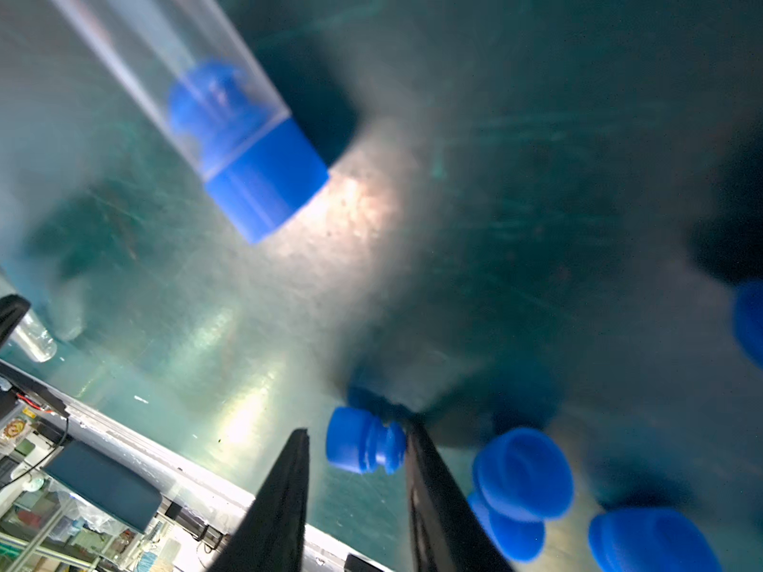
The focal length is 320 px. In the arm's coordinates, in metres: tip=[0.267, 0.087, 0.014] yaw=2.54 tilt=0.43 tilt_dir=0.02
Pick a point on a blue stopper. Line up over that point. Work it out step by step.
Blue stopper: at (365, 445)
Going straight down, the gripper lands at: (352, 450)
Error right in the picture ≈ 0.004 m
Error up in the picture ≈ 0.009 m
Picture right, in the arm's axes = (cos(yaw), sin(yaw)) = (cos(2.54), sin(2.54)) = (-0.824, 0.566)
Picture up, in the arm's axes = (-sin(yaw), cos(yaw)) = (-0.566, -0.824)
Move = error right × picture right + error up × picture up = 0.004 × (-0.824, 0.566) + 0.009 × (-0.566, -0.824) = (-0.008, -0.005) m
Goal = tip + move = (0.267, 0.087) + (-0.008, -0.005) = (0.259, 0.082) m
Length of the move = √((-0.008)² + (-0.005)²) = 0.009 m
Already lined up (within 0.02 m)? 0.009 < 0.02, so yes
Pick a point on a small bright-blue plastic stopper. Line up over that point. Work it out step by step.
Small bright-blue plastic stopper: at (638, 539)
Going straight down, the gripper lands at: (352, 450)
Error right in the picture ≈ 0.062 m
Error up in the picture ≈ 0.019 m (measured in the arm's xy plane; from this camera angle, the point appears below the landing spot)
Picture right, in the arm's axes = (cos(yaw), sin(yaw)) = (cos(2.54), sin(2.54)) = (-0.824, 0.566)
Picture up, in the arm's axes = (-sin(yaw), cos(yaw)) = (-0.566, -0.824)
Move = error right × picture right + error up × picture up = 0.062 × (-0.824, 0.566) + 0.019 × (-0.566, -0.824) = (-0.062, 0.019) m
Goal = tip + move = (0.267, 0.087) + (-0.062, 0.019) = (0.205, 0.106) m
Length of the move = √((-0.062)² + 0.019²) = 0.065 m
Already lined up (within 0.02 m)? 0.065 ≥ 0.02, so no
